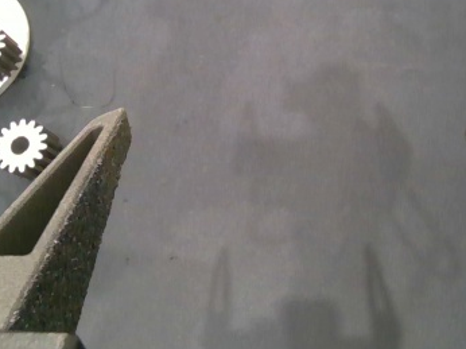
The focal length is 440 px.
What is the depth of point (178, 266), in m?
0.321
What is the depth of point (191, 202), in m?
0.335
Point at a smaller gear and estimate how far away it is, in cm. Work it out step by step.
Position in the image: (26, 143)
Edge pixels: (9, 170), (41, 126)
Size in pixels = √((41 − 9)² + (170 − 126)²) = 54 px
Physical size ≈ 4.0 cm
Distance = focal length × physical size / size in pixels = 440 × 4.0 / 54 = 32.6 cm
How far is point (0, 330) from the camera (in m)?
0.065
